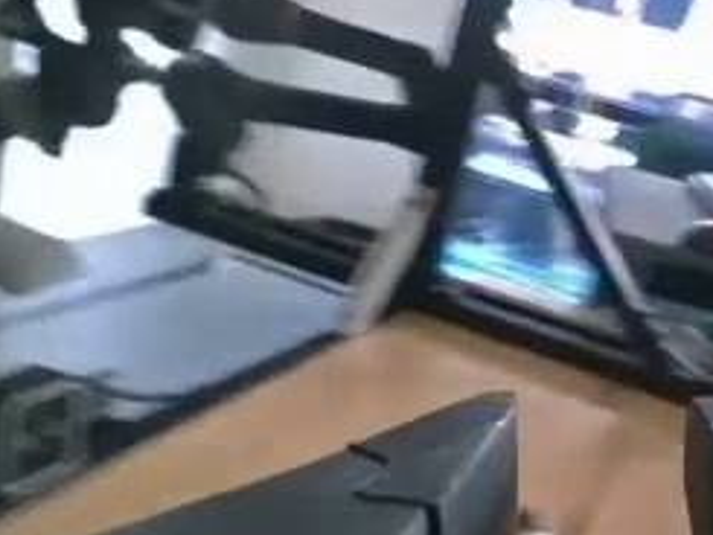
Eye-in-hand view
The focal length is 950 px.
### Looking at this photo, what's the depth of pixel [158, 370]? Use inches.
23.7

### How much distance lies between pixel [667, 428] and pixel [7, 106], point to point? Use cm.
49.7

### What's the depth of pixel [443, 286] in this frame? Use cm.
81.4

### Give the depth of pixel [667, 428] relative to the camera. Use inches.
26.6

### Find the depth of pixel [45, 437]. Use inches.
17.8

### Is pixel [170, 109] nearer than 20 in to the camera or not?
No

